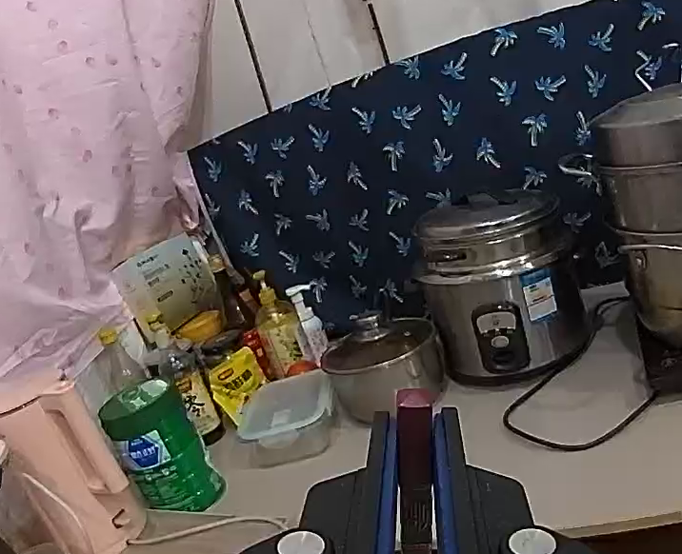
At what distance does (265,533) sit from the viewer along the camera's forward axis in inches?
26.02

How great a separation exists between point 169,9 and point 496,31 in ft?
2.18

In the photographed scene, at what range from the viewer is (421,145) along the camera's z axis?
1.06m

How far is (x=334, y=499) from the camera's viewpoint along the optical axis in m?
0.09

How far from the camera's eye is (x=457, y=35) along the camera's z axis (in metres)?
1.07

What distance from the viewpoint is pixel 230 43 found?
1242mm

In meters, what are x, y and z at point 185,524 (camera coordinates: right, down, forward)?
(-0.217, 0.329, 0.730)

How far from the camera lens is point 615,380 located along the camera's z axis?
0.76 m

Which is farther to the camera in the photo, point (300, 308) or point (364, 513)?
point (300, 308)

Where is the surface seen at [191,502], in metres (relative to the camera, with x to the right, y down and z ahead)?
(-0.219, 0.317, 0.784)

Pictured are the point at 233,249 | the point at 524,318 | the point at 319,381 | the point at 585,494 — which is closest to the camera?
the point at 585,494

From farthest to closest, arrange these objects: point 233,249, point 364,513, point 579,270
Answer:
point 233,249, point 579,270, point 364,513

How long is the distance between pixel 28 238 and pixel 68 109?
25.6 cm

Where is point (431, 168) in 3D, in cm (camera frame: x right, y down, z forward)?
(16.5, -19.9, 106.7)

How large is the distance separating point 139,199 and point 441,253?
0.62 meters

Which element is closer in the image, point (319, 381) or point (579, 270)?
point (319, 381)

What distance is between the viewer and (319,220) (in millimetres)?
1210

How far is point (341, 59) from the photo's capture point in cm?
116.7

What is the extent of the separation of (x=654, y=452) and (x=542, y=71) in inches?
25.87

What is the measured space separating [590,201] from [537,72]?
0.25 metres

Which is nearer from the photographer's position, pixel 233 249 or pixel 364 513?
pixel 364 513

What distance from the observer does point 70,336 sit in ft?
3.02

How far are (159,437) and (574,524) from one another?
53.9 centimetres
